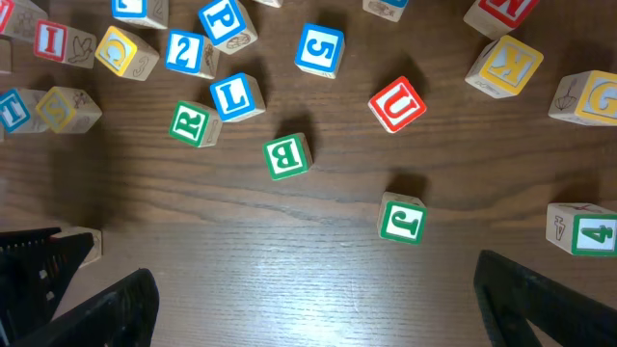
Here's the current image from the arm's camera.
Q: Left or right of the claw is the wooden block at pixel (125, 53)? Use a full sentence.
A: Aligning the TCP with the wooden block at pixel (125, 53) requires a shift to the left.
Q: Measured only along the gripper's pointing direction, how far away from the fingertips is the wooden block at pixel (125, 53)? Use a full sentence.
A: Depth-wise, along the approach, the wooden block at pixel (125, 53) lies in front of the fingers by 192 mm.
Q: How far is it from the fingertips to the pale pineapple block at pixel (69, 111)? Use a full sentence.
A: Measured from the fingertips, the pale pineapple block at pixel (69, 111) is 276 mm away.
